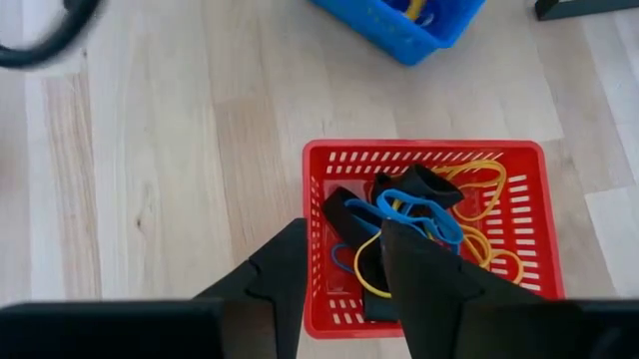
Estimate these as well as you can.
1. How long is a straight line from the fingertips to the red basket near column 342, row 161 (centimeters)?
11.5 centimeters
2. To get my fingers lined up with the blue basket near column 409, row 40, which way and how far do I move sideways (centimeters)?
5.6 centimeters right
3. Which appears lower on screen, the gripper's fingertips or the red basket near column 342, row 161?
the gripper's fingertips
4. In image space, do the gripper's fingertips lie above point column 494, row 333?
yes
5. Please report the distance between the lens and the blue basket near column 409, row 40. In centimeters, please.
23.5 centimeters
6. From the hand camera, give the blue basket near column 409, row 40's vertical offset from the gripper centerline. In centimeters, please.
6.7 centimeters up
